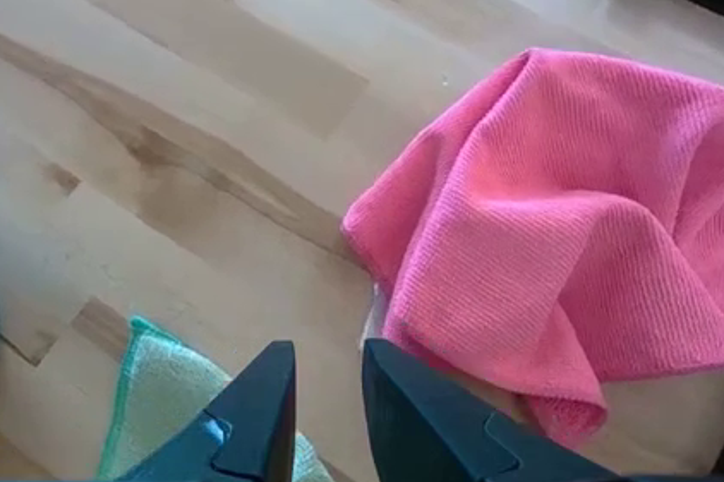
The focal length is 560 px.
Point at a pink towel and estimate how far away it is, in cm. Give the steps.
Pixel: (584, 227)
Endpoints: (494, 71), (637, 377)
Span in pixels = sqrt((637 - 494)^2 + (377 - 71)^2) = 338 px
Real span: about 14.6 cm
Distance = focal length * real span / span in pixels = 560 * 14.6 / 338 = 24.2 cm
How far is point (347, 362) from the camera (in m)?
0.261
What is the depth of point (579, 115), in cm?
24.4
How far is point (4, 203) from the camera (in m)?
0.290
